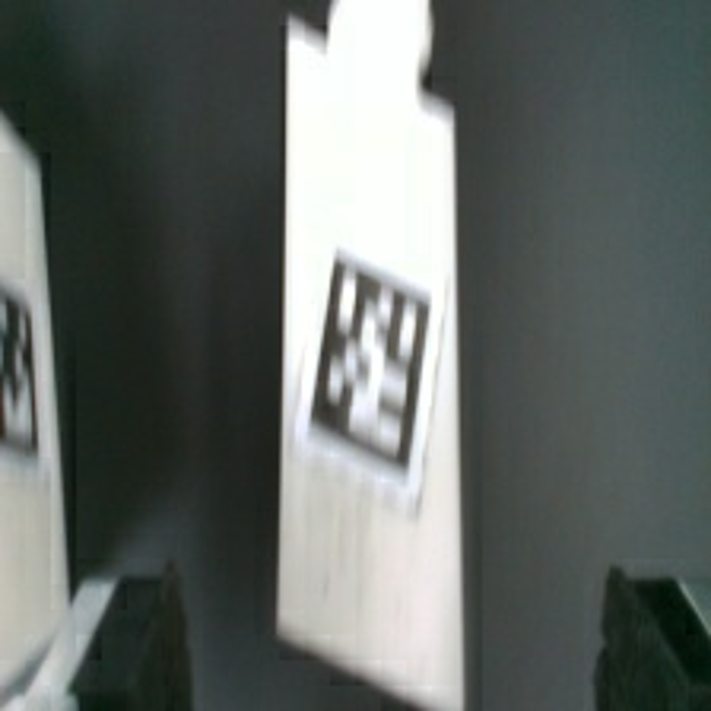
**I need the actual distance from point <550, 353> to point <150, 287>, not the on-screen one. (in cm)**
10.5 cm

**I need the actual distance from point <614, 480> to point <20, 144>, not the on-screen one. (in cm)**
16.2 cm

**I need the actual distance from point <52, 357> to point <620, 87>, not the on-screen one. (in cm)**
15.8 cm

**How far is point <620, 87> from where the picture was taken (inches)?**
It's roughly 5.7 in from the lens.

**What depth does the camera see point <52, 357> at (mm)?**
The depth is 124 mm.

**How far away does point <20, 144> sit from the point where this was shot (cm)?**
About 12.9 cm from the camera.

